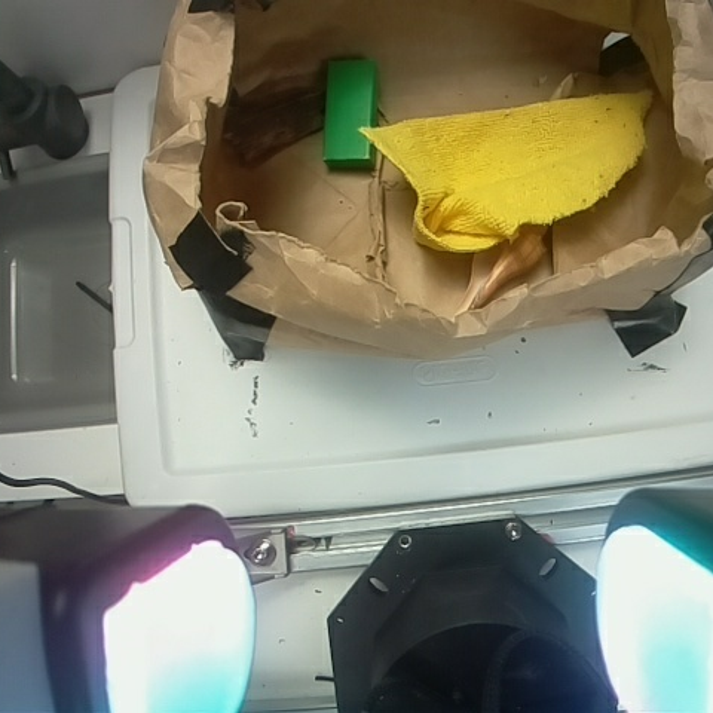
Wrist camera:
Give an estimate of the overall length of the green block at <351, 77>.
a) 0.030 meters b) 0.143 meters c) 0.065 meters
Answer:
c
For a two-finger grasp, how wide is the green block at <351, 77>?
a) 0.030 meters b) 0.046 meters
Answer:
a
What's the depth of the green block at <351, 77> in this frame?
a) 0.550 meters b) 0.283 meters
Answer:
b
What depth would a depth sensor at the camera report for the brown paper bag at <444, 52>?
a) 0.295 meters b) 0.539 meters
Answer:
a
